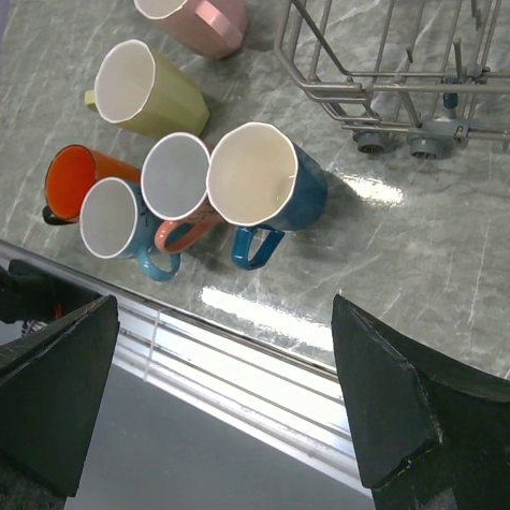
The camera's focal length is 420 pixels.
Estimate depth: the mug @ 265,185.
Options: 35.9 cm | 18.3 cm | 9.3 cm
35.9 cm
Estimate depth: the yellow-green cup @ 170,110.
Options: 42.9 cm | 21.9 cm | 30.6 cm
42.9 cm
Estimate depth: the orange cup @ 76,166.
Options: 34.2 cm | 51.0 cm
51.0 cm
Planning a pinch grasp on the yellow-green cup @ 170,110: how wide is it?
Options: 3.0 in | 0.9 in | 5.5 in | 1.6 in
3.0 in
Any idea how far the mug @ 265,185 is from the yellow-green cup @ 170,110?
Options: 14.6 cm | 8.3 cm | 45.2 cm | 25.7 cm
14.6 cm
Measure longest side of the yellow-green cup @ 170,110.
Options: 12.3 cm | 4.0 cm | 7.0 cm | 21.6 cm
12.3 cm
